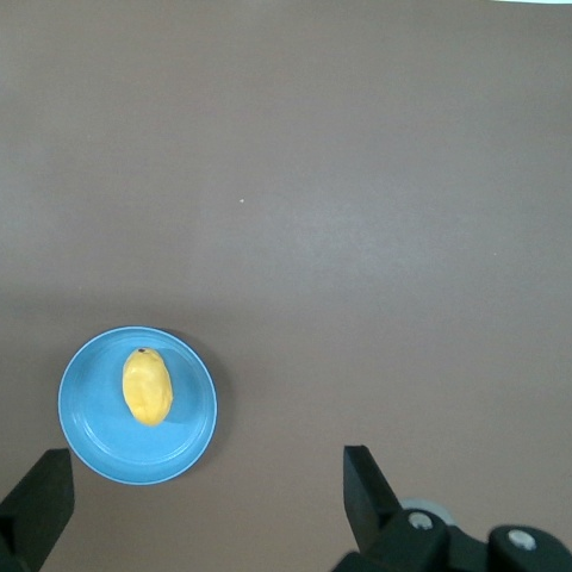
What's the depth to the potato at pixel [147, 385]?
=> That's 51.8 centimetres.
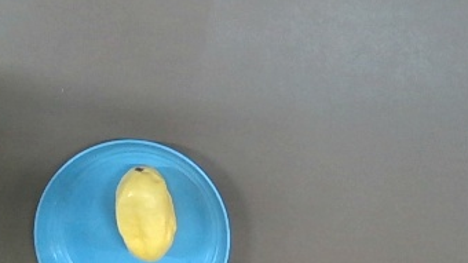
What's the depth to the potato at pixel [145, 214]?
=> That's 48.5 centimetres.
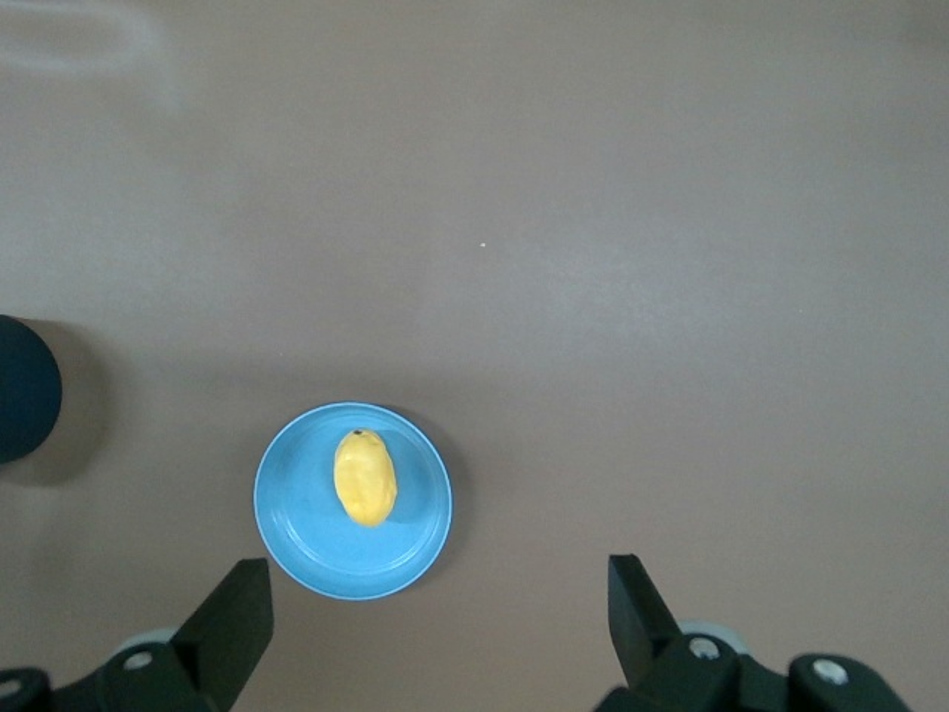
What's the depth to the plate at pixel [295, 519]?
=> That's 57.8 centimetres.
